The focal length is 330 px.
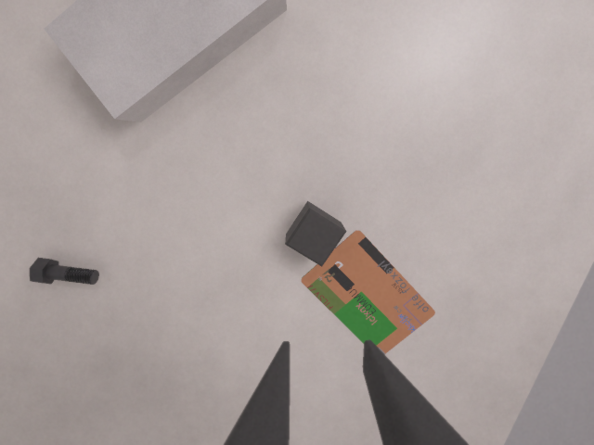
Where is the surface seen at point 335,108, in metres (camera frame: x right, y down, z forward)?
(0.024, -0.071, 0.206)

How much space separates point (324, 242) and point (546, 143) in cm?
15.5

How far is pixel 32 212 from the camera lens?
0.220 metres

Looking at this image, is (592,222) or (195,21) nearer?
(195,21)

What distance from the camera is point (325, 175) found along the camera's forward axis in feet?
0.708

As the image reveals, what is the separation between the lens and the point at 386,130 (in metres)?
0.209

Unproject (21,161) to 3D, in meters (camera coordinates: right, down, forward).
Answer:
(-0.174, -0.038, 0.212)

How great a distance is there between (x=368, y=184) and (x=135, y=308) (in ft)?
0.599

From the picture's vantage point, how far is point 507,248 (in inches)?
9.00

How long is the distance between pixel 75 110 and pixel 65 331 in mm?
154

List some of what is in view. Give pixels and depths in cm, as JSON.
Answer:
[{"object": "cube", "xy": [315, 234], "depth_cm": 19.7}, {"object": "block", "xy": [153, 45], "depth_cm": 16.8}, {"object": "card", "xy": [368, 293], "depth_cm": 23.4}, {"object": "bolt", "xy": [60, 272], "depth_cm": 21.7}]

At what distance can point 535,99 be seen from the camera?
206mm

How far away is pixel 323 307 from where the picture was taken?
23.8 cm

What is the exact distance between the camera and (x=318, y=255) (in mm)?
200

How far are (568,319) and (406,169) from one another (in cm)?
106.0

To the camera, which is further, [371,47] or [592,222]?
[592,222]

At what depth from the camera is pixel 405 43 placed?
198 millimetres

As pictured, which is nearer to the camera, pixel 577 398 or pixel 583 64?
pixel 583 64
